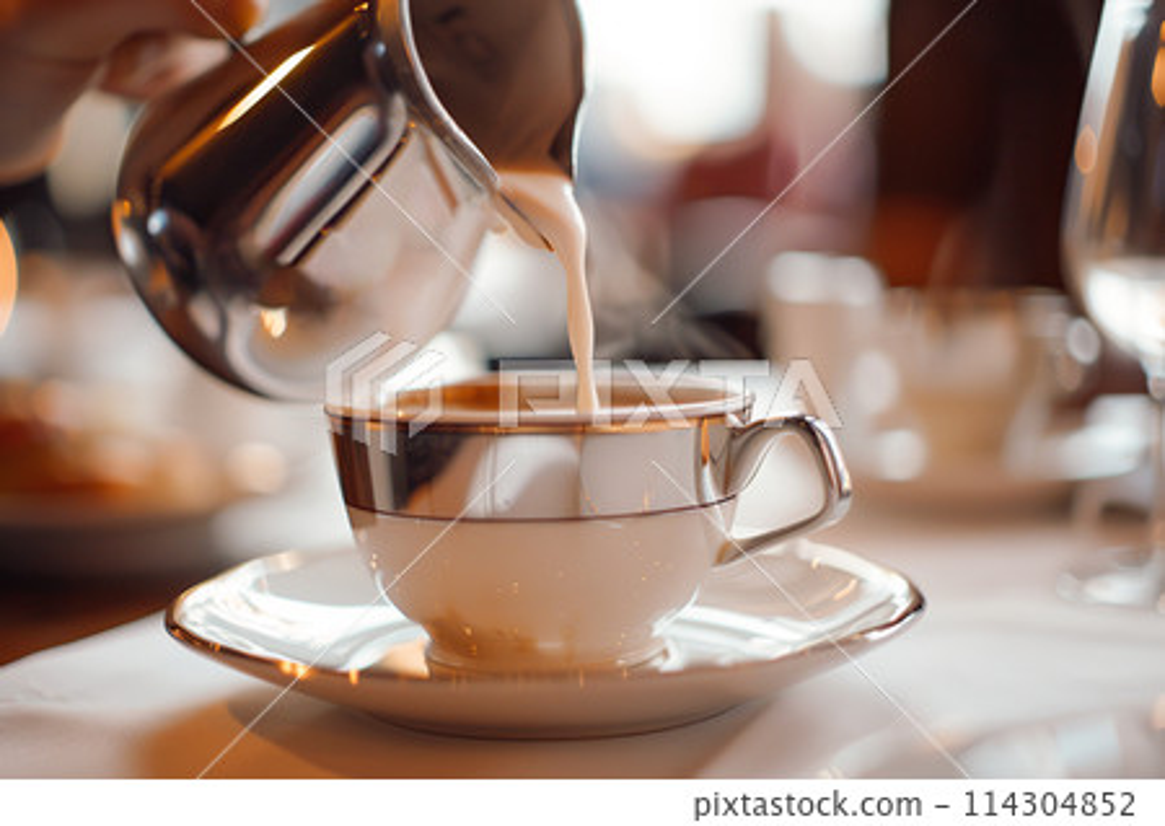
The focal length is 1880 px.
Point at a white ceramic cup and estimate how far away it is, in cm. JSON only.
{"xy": [557, 516], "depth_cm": 37.2}
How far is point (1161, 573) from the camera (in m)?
0.458
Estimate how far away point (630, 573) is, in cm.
38.1
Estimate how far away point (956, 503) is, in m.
0.530
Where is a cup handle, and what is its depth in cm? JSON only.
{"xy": [752, 459], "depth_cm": 39.7}
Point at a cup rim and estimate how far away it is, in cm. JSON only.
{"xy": [552, 418], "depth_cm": 37.3}
